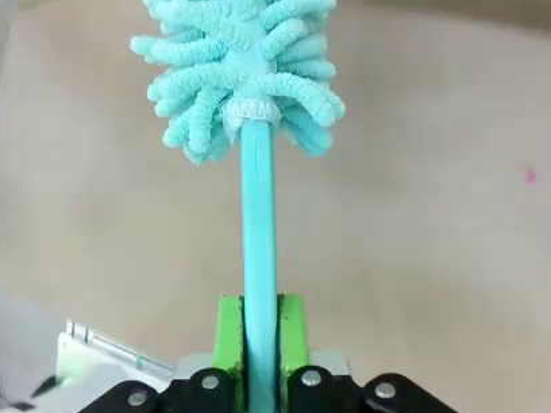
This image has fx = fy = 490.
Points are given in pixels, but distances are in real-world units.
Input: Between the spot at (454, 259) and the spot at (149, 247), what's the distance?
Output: Straight-line distance, the spot at (454, 259) to the spot at (149, 247): 0.320 metres.
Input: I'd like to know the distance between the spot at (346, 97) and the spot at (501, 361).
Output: Measured in 3D, the distance from the spot at (346, 97) to the spot at (501, 361) is 0.292 metres.
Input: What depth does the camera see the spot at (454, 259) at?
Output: The range from the camera to the spot at (454, 259) is 0.427 metres.
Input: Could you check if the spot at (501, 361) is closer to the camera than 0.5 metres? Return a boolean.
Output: True
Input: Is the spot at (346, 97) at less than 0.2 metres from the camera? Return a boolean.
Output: False
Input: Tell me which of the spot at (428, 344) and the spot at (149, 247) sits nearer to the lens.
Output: In this photo, of the spot at (428, 344) and the spot at (149, 247), the one closer to the camera is the spot at (428, 344).
